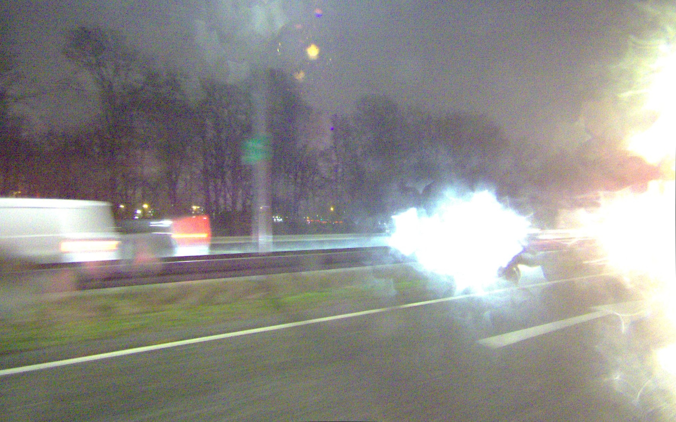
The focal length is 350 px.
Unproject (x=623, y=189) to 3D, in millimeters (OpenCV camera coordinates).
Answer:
(33690, -2819, 41290)

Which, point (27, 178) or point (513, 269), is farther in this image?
point (27, 178)

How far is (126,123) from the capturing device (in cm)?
1745

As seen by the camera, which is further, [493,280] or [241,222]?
[241,222]

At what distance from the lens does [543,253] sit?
11225 millimetres

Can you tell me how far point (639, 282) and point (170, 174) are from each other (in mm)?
19510

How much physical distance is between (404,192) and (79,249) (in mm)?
22545

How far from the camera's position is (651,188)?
6240cm

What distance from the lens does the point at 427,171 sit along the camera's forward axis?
83.2 feet

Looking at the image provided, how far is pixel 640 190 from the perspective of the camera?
63.4 m

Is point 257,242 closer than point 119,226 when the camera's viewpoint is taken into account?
Yes

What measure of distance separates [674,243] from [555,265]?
37.9 feet

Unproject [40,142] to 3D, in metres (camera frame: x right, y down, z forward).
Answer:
(-29.86, -6.79, 34.51)

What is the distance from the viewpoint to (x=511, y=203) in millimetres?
31264

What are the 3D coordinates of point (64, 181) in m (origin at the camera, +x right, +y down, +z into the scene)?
(-14.25, -1.60, 17.90)

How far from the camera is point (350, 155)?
44952 mm

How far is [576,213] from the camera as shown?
3789cm

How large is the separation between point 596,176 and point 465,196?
52.2 m

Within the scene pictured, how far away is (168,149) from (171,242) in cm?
866

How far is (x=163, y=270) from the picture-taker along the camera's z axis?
527 cm

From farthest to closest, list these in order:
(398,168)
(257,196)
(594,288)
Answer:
(398,168) → (594,288) → (257,196)

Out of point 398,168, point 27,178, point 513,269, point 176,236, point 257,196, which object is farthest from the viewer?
point 398,168

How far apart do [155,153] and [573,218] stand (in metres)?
40.5
